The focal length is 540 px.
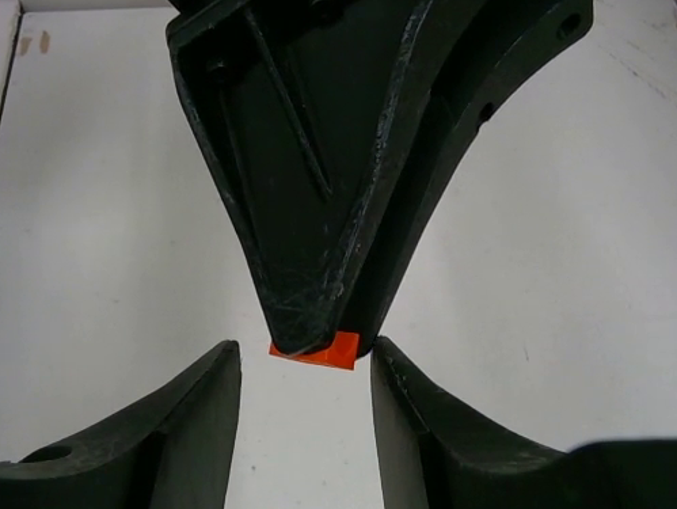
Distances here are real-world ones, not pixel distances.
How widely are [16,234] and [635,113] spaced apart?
0.57 metres

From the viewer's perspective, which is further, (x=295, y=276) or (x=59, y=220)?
(x=59, y=220)

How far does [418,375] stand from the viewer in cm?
11.3

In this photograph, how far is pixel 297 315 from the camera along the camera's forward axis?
0.12m

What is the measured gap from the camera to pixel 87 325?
39.3cm

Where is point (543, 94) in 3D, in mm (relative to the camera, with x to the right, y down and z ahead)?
(198, -154, 529)

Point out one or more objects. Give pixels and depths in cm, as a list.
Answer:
- orange lego [345, 350]: 13.1 cm

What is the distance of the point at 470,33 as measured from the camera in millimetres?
140

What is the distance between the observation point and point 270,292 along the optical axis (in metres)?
0.12

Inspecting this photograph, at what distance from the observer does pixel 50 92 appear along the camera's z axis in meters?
0.50

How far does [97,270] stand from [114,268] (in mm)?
14

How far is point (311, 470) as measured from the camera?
354 millimetres

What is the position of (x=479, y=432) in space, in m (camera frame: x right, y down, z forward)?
(0.022, 0.028, 0.082)

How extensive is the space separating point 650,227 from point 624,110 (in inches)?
5.15

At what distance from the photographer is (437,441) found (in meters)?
0.08

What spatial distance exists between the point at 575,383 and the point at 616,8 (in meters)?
0.43

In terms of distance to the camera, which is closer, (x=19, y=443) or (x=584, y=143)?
(x=19, y=443)

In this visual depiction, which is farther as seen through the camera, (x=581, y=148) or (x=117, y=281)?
(x=581, y=148)
